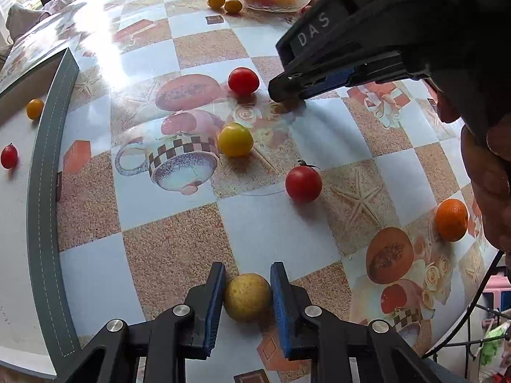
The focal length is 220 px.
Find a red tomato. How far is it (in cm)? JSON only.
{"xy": [302, 182], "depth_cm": 12.9}
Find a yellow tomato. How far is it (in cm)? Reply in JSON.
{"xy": [235, 138], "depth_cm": 13.2}
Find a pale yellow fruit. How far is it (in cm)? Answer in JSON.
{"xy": [246, 296], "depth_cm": 10.2}
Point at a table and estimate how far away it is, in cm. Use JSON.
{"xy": [264, 228], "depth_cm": 13.8}
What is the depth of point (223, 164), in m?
0.15
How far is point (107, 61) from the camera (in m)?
0.16
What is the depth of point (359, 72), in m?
0.12
